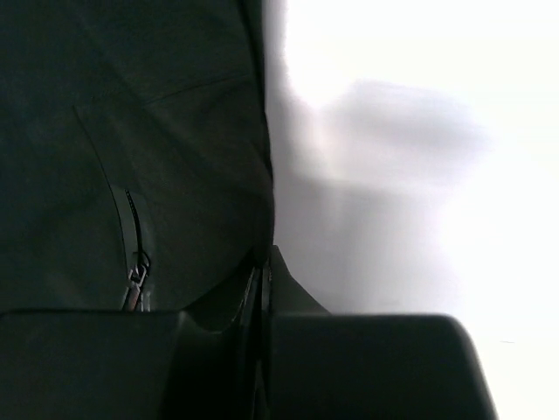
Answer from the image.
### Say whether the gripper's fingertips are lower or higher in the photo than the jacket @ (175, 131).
lower

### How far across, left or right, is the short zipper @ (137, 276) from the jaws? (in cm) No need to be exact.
left 7

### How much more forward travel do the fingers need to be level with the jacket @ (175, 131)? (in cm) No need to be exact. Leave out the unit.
5

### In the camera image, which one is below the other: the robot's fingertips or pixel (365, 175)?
the robot's fingertips

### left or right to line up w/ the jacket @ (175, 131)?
left

